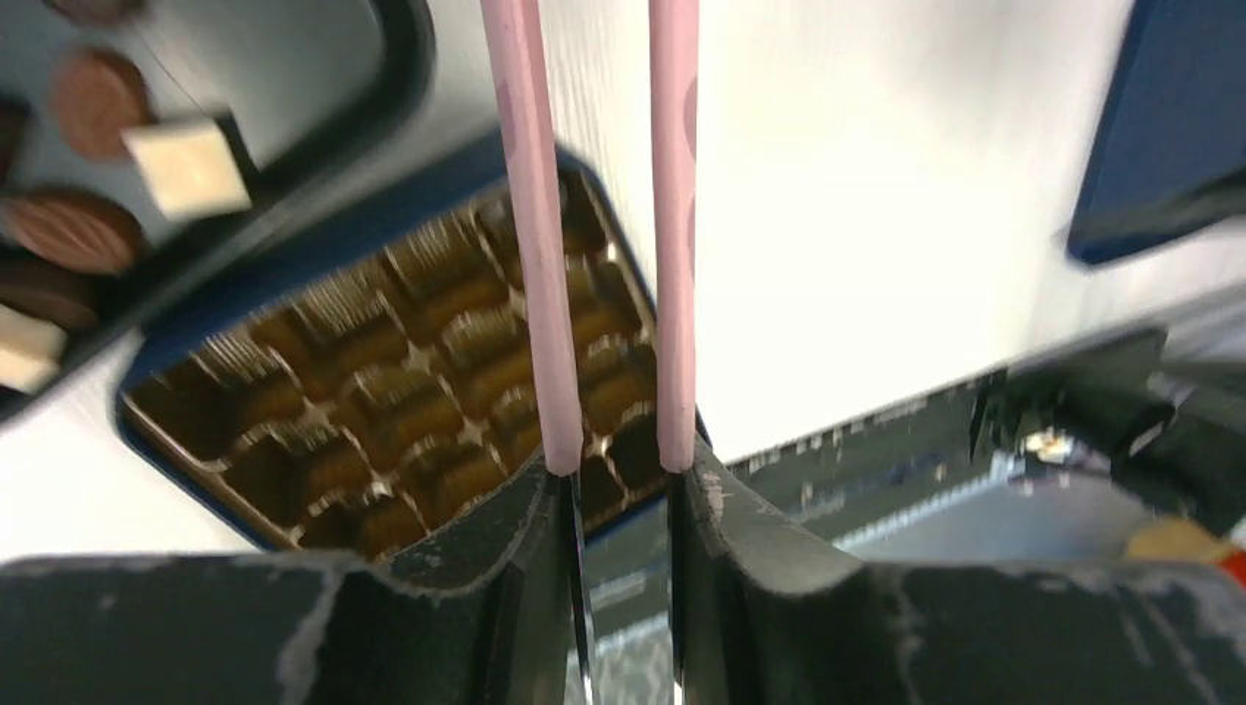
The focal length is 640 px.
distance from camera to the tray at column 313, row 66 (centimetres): 22
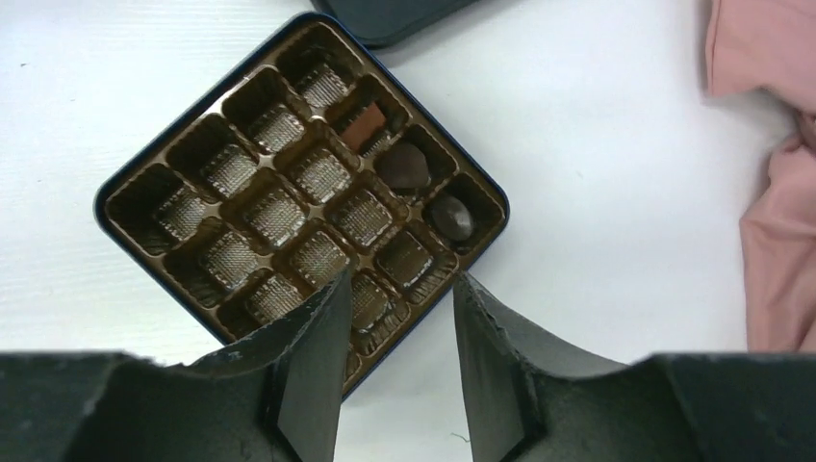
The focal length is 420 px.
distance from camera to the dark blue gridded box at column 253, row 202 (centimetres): 28
